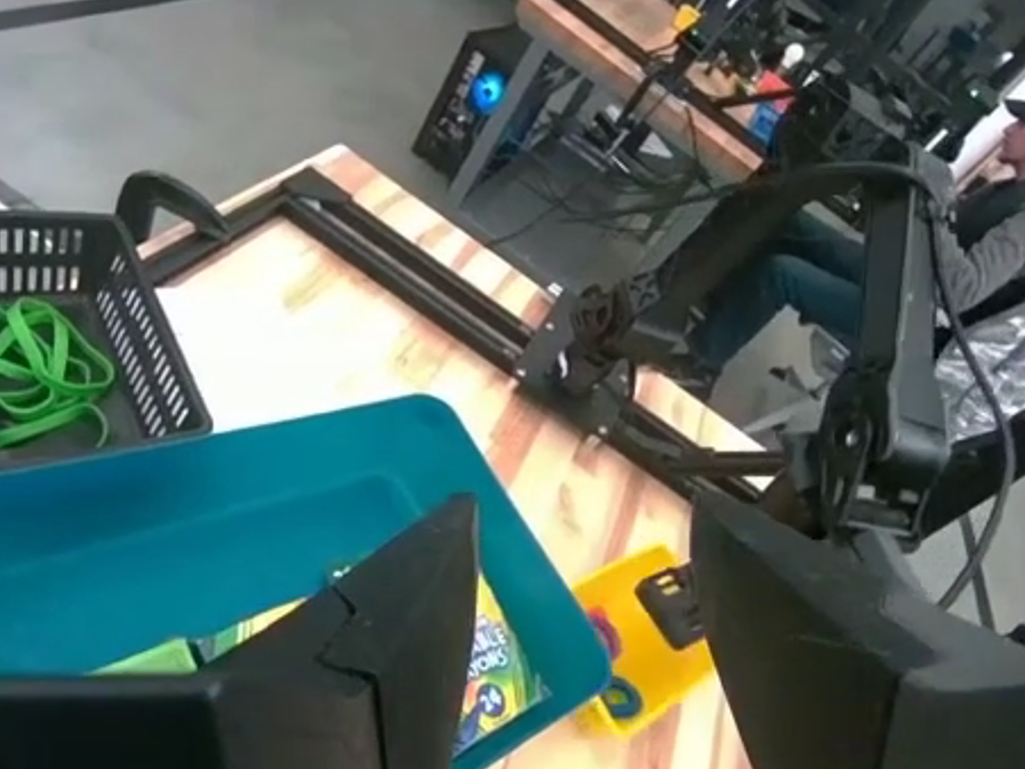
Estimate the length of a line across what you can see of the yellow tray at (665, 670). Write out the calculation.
Physical size: about 13.1 cm
Edges: (605, 568), (655, 718)
Size in the image = sqrt((655 - 605)^2 + (718 - 568)^2) = 158 px
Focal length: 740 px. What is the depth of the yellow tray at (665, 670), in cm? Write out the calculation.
Depth = focal length * physical size / size in the image = 740 * 13.1 / 158 = 61.4 cm
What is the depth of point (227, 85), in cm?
242.5
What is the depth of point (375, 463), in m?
0.435
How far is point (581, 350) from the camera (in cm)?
79.4
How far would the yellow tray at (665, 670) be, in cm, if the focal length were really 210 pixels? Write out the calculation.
Depth = focal length * physical size / size in the image = 210 * 13.1 / 158 = 17.4 cm
